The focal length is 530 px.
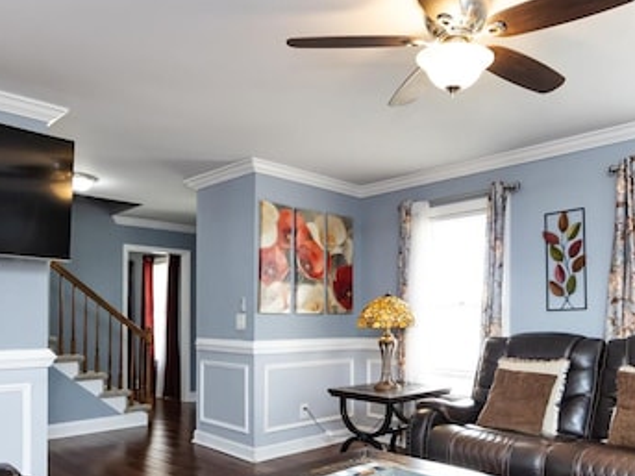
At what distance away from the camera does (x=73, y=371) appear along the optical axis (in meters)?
5.63

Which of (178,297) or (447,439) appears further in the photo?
(178,297)

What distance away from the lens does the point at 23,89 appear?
3.40 meters

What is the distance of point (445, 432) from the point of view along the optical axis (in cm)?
303

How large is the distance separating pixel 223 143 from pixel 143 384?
351 centimetres

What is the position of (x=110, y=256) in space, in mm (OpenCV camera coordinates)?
(-2457, 278, 6799)

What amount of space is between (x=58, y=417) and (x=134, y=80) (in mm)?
3833

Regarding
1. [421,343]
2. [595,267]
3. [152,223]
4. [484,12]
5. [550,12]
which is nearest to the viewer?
[550,12]

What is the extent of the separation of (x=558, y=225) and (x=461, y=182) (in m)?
1.01

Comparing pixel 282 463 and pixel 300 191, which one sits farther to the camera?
pixel 300 191

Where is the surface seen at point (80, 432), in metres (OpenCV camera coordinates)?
(-2.39, 2.02, 5.53)

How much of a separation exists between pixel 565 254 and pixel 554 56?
5.31 feet

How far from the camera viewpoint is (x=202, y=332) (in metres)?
5.03

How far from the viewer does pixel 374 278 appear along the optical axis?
5.24m

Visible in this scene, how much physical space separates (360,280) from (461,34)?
136 inches

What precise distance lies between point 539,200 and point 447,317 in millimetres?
1255

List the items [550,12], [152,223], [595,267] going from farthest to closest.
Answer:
[152,223] > [595,267] > [550,12]

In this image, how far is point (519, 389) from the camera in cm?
320

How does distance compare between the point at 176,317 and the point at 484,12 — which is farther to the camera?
the point at 176,317

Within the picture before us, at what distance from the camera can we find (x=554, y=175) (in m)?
3.97

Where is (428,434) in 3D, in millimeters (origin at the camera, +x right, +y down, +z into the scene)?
(688, 1209, 3088)

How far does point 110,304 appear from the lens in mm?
6530

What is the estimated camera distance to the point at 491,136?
12.8 feet
